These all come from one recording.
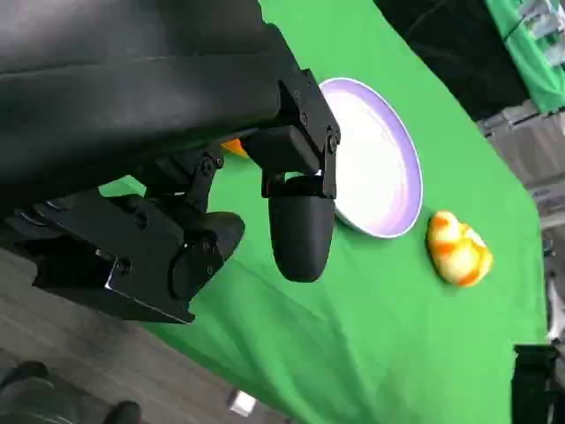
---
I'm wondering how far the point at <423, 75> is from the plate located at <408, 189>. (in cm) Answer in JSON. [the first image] {"answer_cm": 30.0}
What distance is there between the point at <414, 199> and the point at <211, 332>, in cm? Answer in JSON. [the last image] {"answer_cm": 31.0}
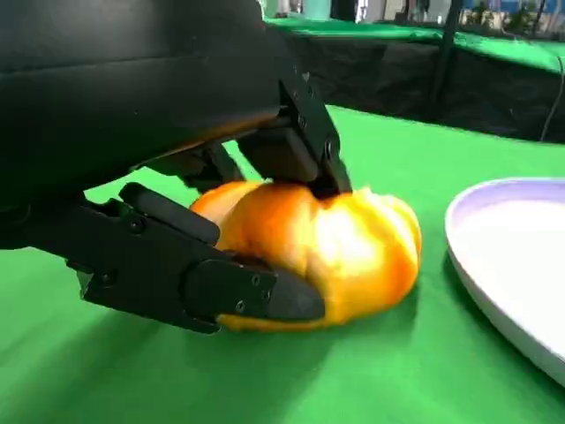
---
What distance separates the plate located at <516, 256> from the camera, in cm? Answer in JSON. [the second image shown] {"answer_cm": 20.0}
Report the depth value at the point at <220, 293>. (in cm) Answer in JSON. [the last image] {"answer_cm": 10.2}
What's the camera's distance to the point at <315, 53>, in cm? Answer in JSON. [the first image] {"answer_cm": 44.8}
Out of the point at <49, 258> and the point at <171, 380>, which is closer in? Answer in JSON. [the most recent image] {"answer": "point at <171, 380>"}
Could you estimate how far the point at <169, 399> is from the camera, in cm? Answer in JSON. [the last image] {"answer_cm": 11.6}
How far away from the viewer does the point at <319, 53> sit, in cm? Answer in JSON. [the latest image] {"answer_cm": 88.2}
